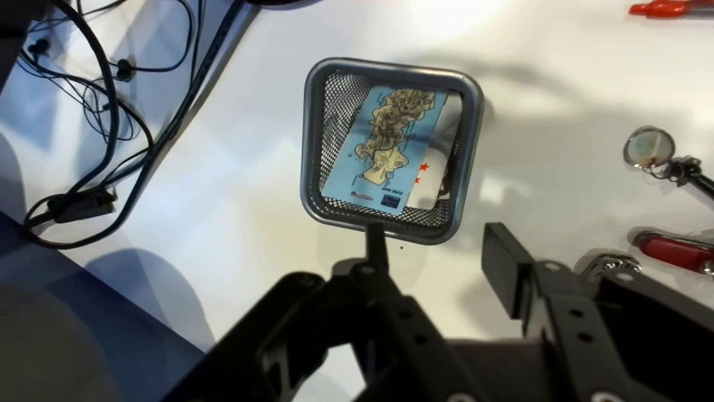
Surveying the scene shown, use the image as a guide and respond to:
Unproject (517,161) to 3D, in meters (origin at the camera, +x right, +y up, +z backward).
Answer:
(0.127, 0.034, -0.328)

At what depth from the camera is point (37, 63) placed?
41.2cm

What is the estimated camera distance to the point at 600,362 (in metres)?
0.079

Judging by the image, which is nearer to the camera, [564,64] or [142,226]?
[564,64]

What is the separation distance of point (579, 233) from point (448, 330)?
0.493 ft

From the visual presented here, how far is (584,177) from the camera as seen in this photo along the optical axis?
31.8 centimetres

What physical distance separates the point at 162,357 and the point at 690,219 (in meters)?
0.538

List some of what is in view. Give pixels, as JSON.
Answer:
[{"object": "light blue map-printed sachet", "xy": [384, 151]}]

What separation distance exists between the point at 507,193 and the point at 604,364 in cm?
27.4

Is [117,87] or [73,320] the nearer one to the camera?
[73,320]

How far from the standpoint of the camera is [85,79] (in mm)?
409

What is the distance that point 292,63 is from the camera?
0.353 metres

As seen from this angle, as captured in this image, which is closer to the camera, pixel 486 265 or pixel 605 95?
pixel 486 265

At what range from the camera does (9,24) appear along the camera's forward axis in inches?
10.65

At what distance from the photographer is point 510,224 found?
0.346 meters

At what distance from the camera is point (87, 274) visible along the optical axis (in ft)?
1.685

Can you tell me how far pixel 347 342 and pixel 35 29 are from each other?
46.2cm

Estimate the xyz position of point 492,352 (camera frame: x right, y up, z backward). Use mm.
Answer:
(30, -34, -93)
